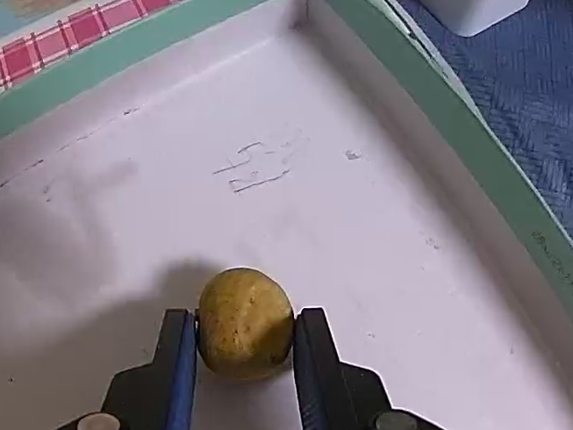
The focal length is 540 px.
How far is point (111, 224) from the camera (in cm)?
15.3
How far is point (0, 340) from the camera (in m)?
0.140
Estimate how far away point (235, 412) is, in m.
0.130
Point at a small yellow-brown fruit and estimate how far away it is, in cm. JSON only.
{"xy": [246, 326], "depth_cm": 11.6}
